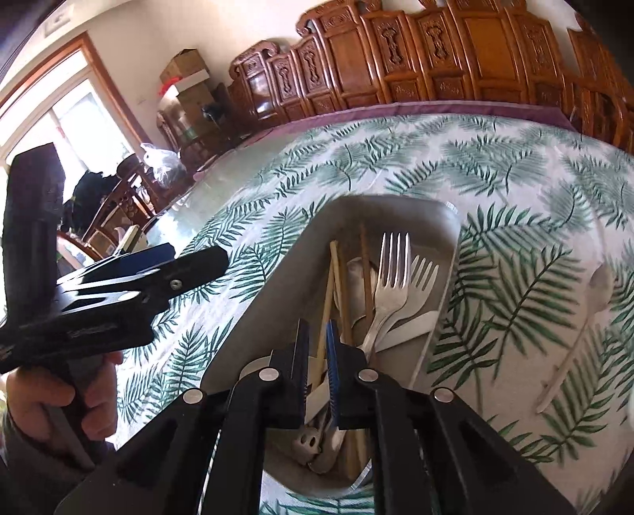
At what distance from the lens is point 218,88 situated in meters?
1.48

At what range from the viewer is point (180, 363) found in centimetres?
23.0

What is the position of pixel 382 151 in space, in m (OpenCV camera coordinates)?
(0.112, -0.193, 0.365)

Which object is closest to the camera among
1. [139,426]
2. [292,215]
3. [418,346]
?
[418,346]

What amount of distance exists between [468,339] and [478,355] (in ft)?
0.05

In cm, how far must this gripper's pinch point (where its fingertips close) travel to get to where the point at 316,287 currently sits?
9.1

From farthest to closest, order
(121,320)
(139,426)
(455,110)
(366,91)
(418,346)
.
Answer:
(366,91)
(455,110)
(139,426)
(418,346)
(121,320)

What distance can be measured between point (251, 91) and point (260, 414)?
1.87m

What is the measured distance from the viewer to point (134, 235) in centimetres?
51.6

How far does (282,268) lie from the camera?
18.6cm

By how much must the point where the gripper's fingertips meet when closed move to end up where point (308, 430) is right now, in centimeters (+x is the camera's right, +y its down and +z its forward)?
(-0.6, 7.1, 0.6)

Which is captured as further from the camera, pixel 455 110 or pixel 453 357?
pixel 455 110

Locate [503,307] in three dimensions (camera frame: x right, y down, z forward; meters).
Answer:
(0.141, 0.030, 0.142)

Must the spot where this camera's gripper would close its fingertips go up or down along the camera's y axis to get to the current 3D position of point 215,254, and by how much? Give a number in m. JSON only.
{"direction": "up", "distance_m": 0.044}

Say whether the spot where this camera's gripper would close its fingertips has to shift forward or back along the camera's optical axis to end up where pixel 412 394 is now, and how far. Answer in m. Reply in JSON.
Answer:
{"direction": "back", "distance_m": 0.057}

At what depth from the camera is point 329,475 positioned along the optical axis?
0.12 m

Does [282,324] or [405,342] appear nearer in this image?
[405,342]

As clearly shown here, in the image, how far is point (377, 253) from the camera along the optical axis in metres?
0.21

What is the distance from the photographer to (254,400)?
65 mm

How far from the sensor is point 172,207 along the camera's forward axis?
69.4cm

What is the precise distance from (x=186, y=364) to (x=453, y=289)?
273 mm

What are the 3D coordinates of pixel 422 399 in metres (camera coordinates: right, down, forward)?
(0.036, 0.045, 0.069)

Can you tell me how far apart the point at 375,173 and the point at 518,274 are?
24.0 cm

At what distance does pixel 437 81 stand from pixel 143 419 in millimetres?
1354

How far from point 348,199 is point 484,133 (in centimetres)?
32.7

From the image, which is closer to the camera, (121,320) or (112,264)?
(121,320)

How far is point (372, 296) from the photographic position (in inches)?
6.96
